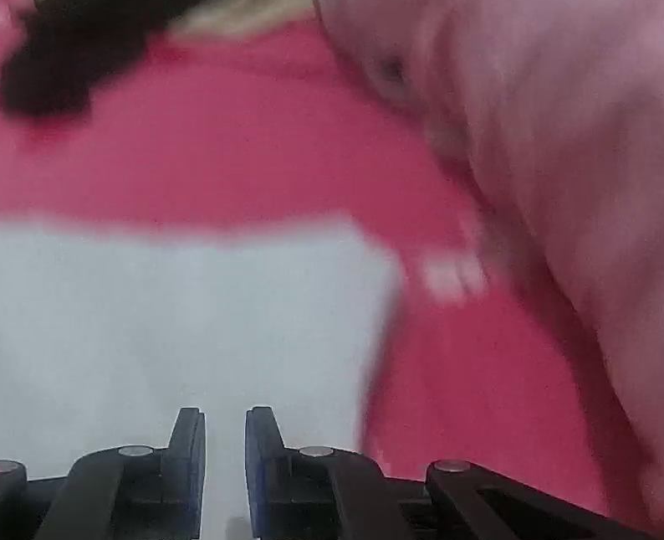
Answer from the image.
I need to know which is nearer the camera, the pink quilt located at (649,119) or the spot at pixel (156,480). The spot at pixel (156,480), it seems.
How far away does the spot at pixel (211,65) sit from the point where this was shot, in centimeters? Maybe 52.1 cm.
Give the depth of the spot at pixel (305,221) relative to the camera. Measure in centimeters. 35.0 cm.
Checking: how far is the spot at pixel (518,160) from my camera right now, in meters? Somewhere near 0.252 m.
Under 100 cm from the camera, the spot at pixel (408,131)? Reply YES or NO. YES.
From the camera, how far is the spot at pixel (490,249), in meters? Approximately 0.327 m.
